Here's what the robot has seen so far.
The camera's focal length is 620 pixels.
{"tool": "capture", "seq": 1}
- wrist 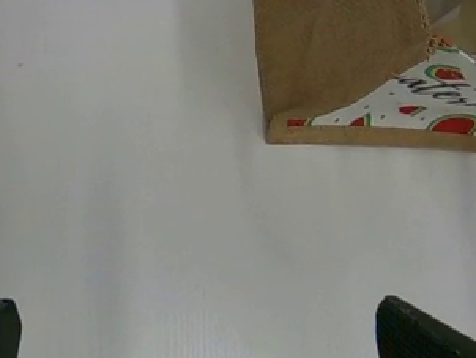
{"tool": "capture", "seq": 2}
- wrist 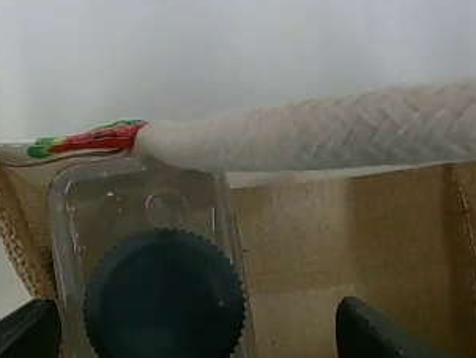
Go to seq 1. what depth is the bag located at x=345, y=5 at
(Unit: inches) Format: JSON {"answer_in": 14.4}
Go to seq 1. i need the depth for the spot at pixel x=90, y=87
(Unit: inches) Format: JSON {"answer_in": 15.4}
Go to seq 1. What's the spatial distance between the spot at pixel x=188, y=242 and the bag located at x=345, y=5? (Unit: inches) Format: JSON {"answer_in": 6.7}
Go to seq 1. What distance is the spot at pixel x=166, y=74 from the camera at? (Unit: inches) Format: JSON {"answer_in": 16.4}
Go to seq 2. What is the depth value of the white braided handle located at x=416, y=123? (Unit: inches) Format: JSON {"answer_in": 3.0}
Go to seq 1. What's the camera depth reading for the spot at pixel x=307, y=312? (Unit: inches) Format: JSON {"answer_in": 16.6}
